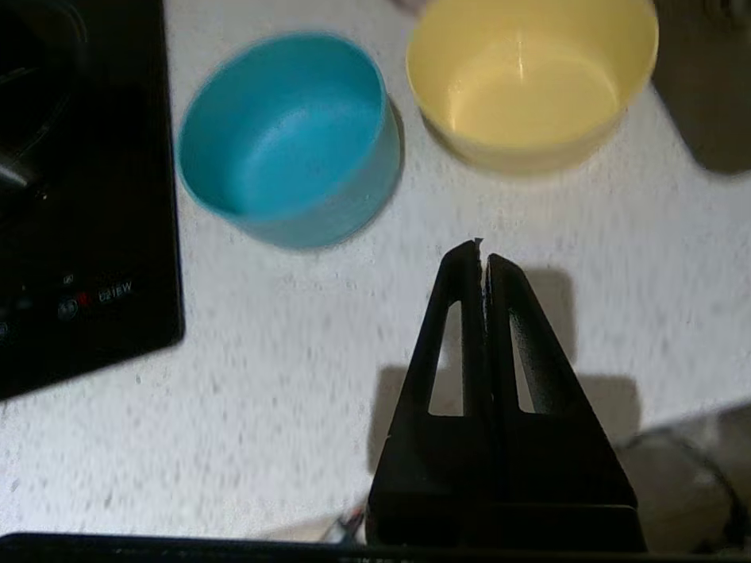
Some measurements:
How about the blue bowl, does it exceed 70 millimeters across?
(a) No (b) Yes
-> b
